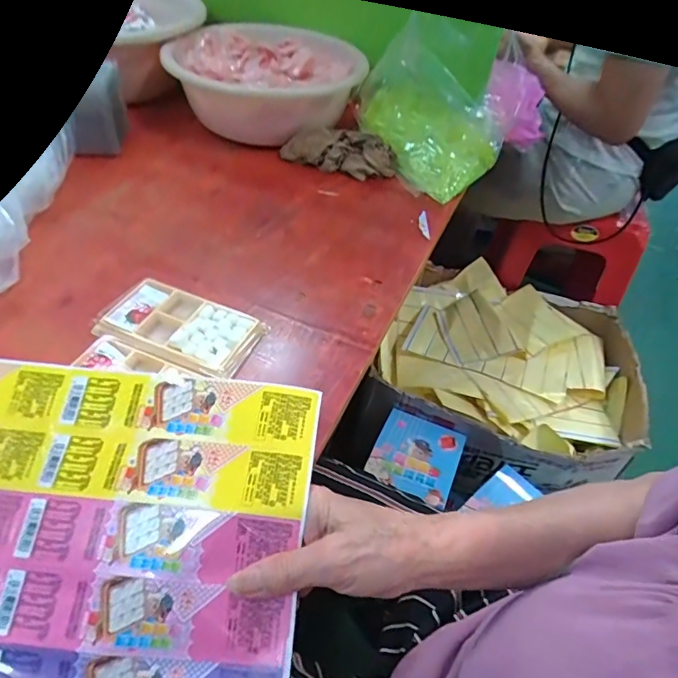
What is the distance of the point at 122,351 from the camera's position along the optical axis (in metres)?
0.421

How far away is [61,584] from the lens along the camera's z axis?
28.6 centimetres

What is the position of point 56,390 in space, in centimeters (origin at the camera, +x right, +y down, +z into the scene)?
(-19.2, 3.5, 33.6)

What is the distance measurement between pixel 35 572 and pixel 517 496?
0.789 meters

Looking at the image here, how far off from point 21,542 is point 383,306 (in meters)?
0.348

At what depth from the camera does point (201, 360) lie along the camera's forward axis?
1.384 feet

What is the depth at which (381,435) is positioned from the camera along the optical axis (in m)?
0.875

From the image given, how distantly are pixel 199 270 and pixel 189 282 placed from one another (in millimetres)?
20

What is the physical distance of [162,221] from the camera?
0.571 m

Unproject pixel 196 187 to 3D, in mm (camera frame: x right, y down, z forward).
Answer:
(-179, -191, 621)

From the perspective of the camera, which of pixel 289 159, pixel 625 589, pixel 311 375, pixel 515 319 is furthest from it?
pixel 515 319

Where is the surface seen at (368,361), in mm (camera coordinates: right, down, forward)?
(27, 20, 447)

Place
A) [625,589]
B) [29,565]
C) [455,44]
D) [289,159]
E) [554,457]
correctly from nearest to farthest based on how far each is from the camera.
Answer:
[625,589], [29,565], [455,44], [289,159], [554,457]

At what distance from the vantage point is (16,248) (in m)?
0.449

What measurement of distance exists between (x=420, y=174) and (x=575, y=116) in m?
0.405

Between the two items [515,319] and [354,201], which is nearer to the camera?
[354,201]

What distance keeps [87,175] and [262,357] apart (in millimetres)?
349

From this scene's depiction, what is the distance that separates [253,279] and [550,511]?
342 millimetres

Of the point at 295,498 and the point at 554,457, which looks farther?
the point at 554,457

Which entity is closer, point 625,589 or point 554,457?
point 625,589

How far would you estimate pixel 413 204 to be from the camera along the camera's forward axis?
2.018 ft

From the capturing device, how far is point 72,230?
532mm

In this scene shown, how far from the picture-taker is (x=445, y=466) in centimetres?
85.2
